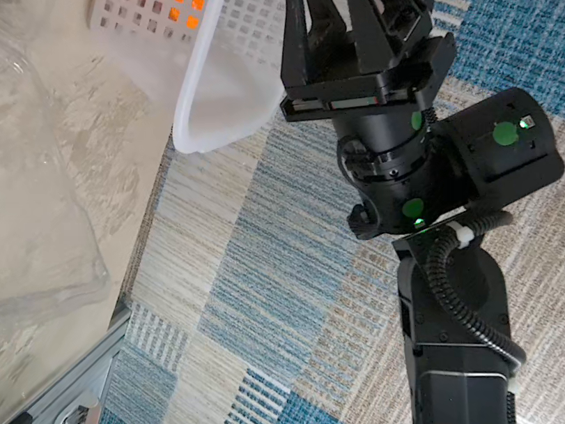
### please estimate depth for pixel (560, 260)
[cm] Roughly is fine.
52 cm

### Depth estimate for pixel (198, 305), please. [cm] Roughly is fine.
64 cm

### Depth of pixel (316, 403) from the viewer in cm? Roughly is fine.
62 cm

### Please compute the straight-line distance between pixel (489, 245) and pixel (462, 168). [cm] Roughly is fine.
20 cm

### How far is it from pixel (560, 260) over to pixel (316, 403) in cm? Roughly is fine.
31 cm

